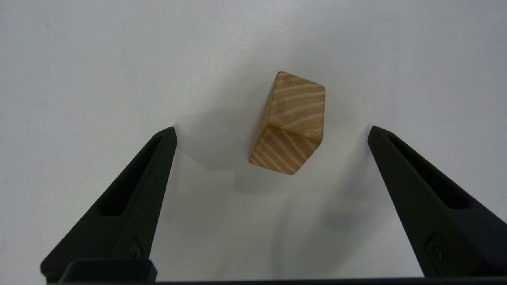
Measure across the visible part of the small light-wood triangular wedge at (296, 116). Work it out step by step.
Real size ≈ 4.8 cm
Edges: (278, 171), (308, 80)
Apparent size = √((308 − 278)² + (171 − 80)²) = 96 px
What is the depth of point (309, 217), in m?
0.141
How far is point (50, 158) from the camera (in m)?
0.129
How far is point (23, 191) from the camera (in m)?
0.132
